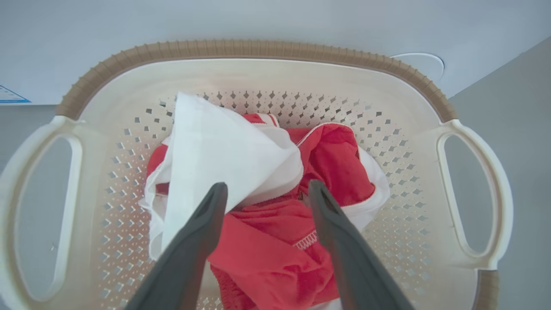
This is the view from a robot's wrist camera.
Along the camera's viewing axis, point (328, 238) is 80 mm out.
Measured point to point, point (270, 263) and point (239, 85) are 158 mm apart.
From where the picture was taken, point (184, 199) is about 147 mm away.
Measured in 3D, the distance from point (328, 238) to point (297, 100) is 177 mm.
